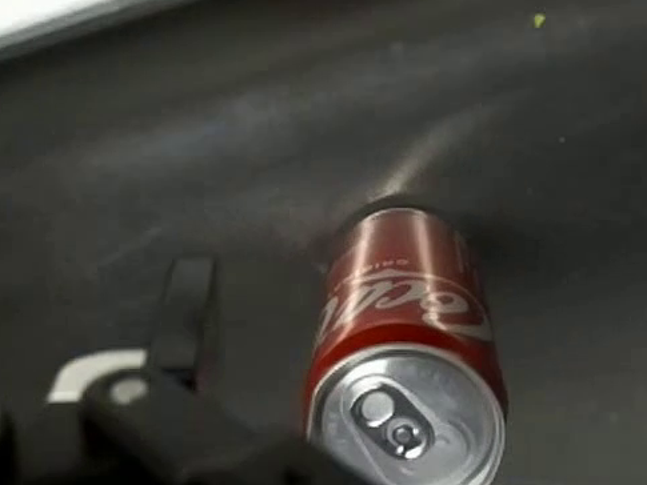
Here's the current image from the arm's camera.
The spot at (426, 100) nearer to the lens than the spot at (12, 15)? Nope.
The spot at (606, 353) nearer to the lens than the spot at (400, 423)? Nope.
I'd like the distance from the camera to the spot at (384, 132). 13.4 inches, roughly.
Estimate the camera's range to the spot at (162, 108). Depth: 13.5 inches.
